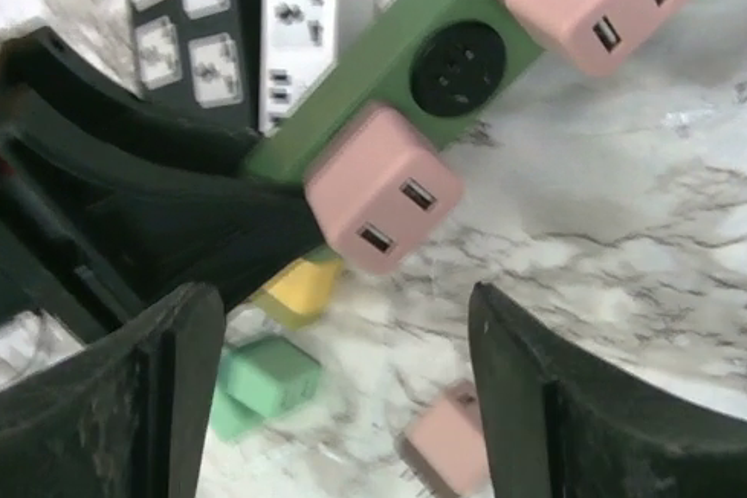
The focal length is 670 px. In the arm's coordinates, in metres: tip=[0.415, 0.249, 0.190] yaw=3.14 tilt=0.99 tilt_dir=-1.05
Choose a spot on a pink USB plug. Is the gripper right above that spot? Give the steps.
Pink USB plug: at (382, 187)
Going straight down, the gripper lands at: (595, 234)
Error right in the image ~ -0.017 m
Error up in the image ~ 0.024 m
Image right, in the arm's axes = (cos(yaw), sin(yaw)) = (cos(3.14), sin(3.14)) = (-1.000, 0.002)
Image up, in the arm's axes = (-sin(yaw), cos(yaw)) = (-0.002, -1.000)
Move = error right * image right + error up * image up = -0.017 * (-1.000, 0.002) + 0.024 * (-0.002, -1.000) = (0.017, -0.024) m
Goal = tip + move = (0.415, 0.249) + (0.017, -0.024) = (0.432, 0.225) m
Distance to move = sqrt(0.017**2 + (-0.024)**2) = 0.029 m
Lined up (within 0.02 m)? 0.029 >= 0.02, so no
